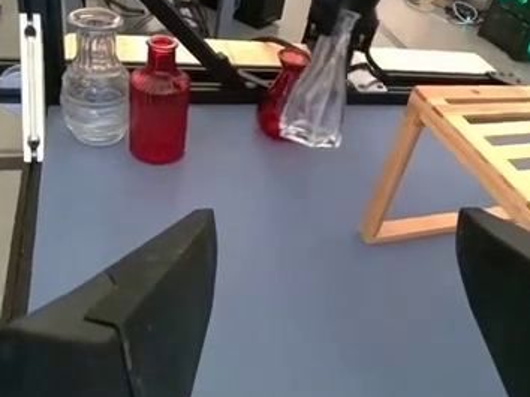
Query: On which side, left or right, of the fingers is the red vase at (x=159, y=96)?
Result: My answer: left.
Query: How far must the end effector move forward until its tips are level with the red vase at (x=159, y=96)? (Unit: cm) No need to be exact.
Result: Around 36 cm to go.
